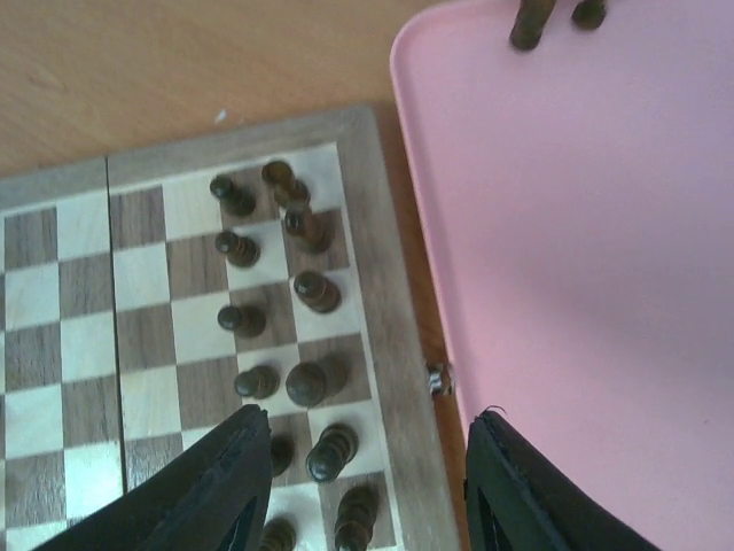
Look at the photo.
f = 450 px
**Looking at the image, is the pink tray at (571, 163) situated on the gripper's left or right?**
right

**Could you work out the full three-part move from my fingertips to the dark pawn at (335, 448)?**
0.5 inches to the left, then 2.1 inches down, then 1.8 inches forward

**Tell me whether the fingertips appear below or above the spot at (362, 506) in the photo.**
above

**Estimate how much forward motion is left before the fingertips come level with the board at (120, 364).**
4.0 inches

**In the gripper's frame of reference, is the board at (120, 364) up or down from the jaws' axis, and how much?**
2.4 inches down

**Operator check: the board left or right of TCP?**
left

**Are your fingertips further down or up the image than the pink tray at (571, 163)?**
down

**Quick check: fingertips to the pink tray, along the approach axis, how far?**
6.7 inches

